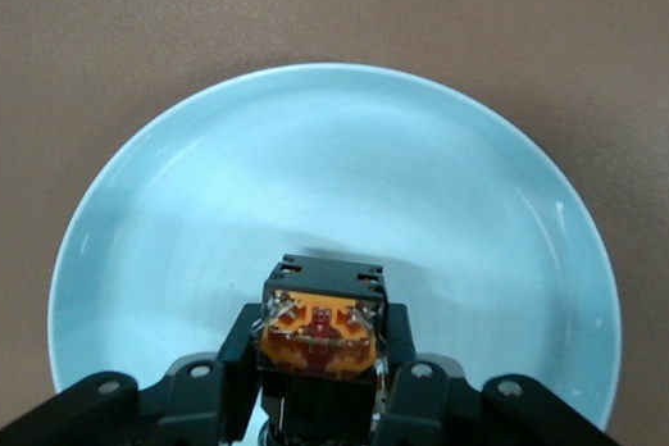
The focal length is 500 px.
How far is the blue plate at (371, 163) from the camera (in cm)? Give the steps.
Real size ≈ 16.9 cm
Opposite edges: (73, 217), (605, 254)
Apparent size = √((605 − 73)² + (254 − 217)²) = 533 px
Distance = focal length × real size / apparent size = 500 × 16.9 / 533 = 15.9 cm
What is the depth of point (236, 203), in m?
0.165
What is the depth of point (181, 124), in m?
0.155
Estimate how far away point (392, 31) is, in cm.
16.5
